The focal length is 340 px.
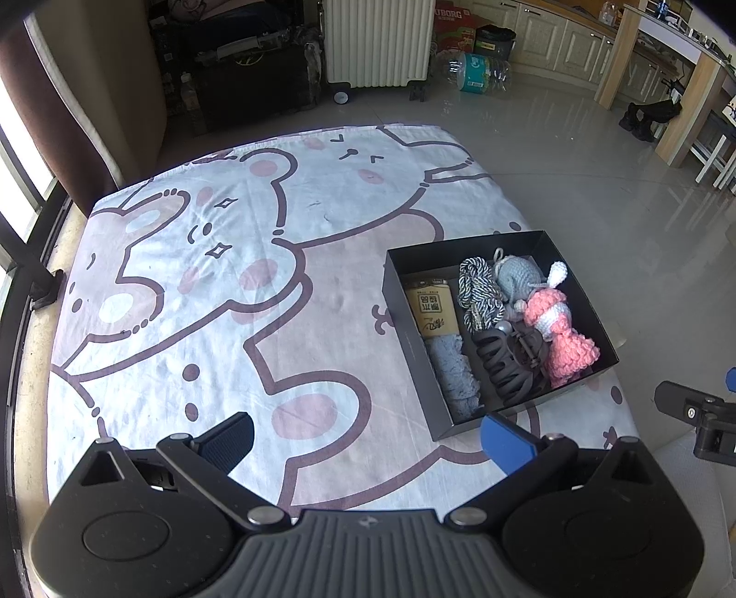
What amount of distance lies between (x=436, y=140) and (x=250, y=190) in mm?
340

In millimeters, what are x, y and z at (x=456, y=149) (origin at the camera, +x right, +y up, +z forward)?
(159, 331, 532)

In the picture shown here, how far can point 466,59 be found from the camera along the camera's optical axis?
36.64 inches

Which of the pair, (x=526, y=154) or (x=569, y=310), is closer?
(x=569, y=310)

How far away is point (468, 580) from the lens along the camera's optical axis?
0.041 metres

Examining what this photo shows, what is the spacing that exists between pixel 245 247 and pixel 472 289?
27.5cm

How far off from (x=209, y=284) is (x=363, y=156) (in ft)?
1.059

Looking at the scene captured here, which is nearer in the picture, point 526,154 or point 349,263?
point 349,263

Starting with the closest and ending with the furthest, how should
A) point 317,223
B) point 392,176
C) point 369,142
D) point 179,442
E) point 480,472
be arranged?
point 179,442 → point 480,472 → point 317,223 → point 392,176 → point 369,142

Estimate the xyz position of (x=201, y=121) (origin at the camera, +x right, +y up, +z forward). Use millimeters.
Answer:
(-501, 650, 806)

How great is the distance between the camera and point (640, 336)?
56.0 centimetres

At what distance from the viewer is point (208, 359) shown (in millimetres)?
332

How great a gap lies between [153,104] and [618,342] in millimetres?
1194

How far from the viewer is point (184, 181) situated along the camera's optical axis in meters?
0.474

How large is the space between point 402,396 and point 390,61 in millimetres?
1074

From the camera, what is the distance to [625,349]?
544 mm

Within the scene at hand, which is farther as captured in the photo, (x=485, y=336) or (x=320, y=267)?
(x=320, y=267)

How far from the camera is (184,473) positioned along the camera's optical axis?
0.227 feet

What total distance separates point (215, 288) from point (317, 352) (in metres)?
0.151

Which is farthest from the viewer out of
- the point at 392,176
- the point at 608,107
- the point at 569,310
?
the point at 608,107

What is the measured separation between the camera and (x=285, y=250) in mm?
400

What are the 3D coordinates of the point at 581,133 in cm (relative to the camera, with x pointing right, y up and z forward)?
(86.9, 81.7, 100.3)

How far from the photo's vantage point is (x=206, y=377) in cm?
32.2
